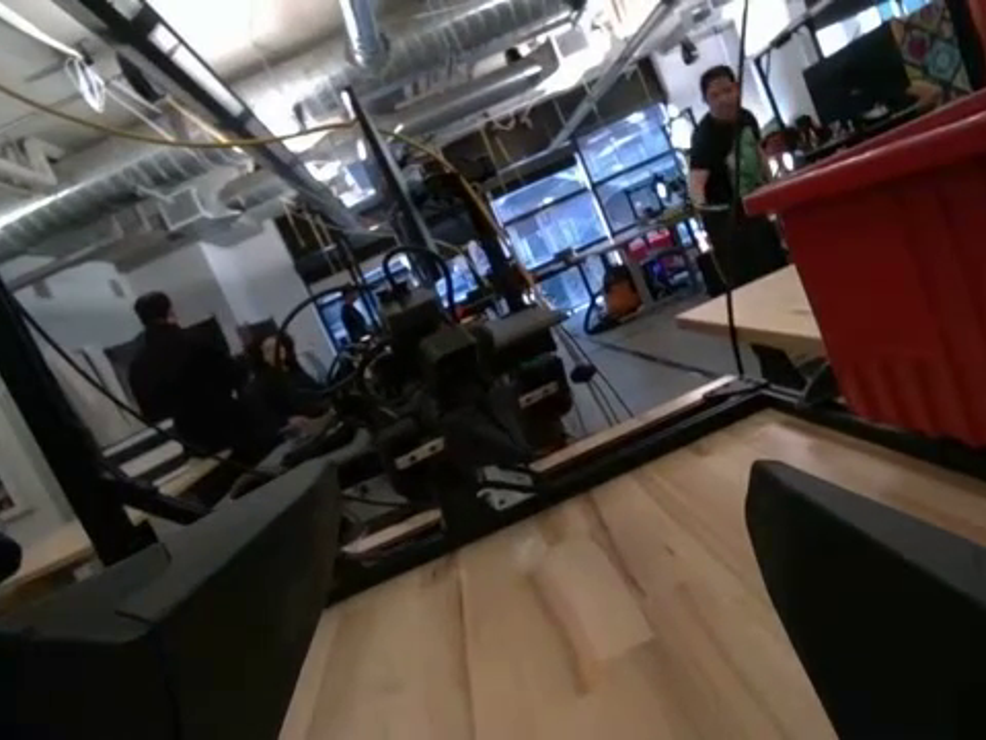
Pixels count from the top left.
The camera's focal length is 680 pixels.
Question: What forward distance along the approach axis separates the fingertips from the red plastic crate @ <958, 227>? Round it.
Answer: 11 in

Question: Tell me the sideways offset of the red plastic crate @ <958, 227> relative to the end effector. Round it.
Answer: right 10 in

